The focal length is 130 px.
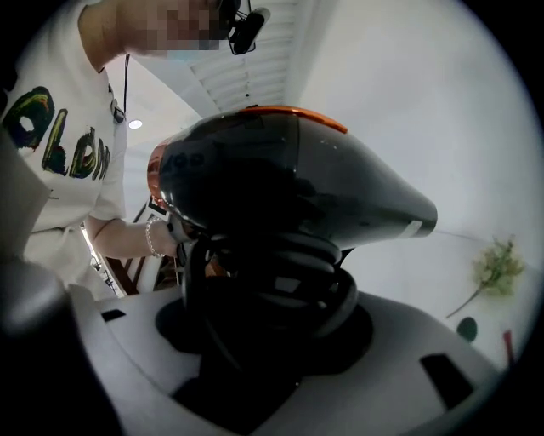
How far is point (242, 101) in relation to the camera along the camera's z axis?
1.470m

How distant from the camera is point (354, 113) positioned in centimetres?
68.0
